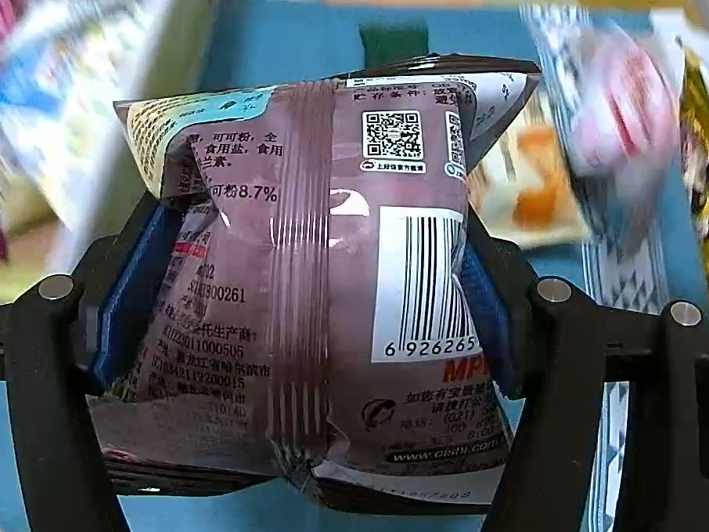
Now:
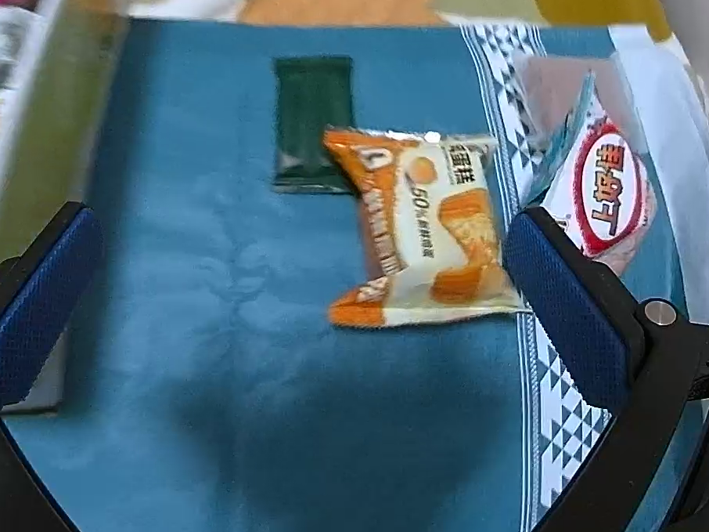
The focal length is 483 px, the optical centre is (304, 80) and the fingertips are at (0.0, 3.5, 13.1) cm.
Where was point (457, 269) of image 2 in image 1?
[535, 191]
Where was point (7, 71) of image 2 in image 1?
[125, 15]
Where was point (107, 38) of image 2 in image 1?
[210, 2]
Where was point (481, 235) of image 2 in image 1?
[554, 163]
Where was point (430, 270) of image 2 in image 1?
[512, 191]
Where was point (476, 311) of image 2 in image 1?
[551, 238]
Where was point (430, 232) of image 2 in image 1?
[512, 158]
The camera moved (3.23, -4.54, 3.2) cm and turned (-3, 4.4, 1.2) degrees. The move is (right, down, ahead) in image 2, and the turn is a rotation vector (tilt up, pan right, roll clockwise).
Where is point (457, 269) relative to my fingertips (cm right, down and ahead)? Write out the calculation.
Same point in image 1: (535, 191)
Lens distortion: noticeable, but triangulation still works here
Corrected for the turn = (535, 191) rotated by (3, -4.4, -1.2) degrees = (491, 157)
Parallax in y = 157 - 269 = -112 px
Pixels from centre = 157 - 80 = 77 px
Depth = (focal length * move down - pixels from centre * move ahead) / parallax = (483 * (-4.54) - 77 * 3.2) / (-112) = (-2192.82 - 246.4) / (-112) = -2439.22 / (-112) = 21.8 cm
Right of the camera ~ 7.6 cm
Down from the camera ~ 9.4 cm
From the fingertips = (right, down, depth) - fingertips = (7.6, 9.4, 21.8) - (0.0, 3.5, 13.1) = (7.6, 5.9, 8.7) cm
Is that point where the fingertips would close? no
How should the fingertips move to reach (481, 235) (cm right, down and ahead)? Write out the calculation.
Same point in image 1: (554, 163)
Lens distortion: noticeable, but triangulation still works here
Corrected for the turn = (554, 163) rotated by (3, -4.4, -1.2) degrees = (508, 130)
Parallax in y = 130 - 235 = -105 px
Pixels from centre = 130 - 80 = 50 px
Depth = (focal length * move down - pixels from centre * move ahead) / parallax = (483 * (-4.54) - 50 * 3.2) / (-105) = (-2192.82 - 160) / (-105) = -2352.82 / (-105) = 22.4 cm
Right of the camera ~ 9.0 cm
Down from the camera ~ 7.9 cm
From the fingertips = (right, down, depth) - fingertips = (9.0, 7.9, 22.4) - (0.0, 3.5, 13.1) = (9.0, 4.4, 9.3) cm
Is that point where the fingertips would close? no
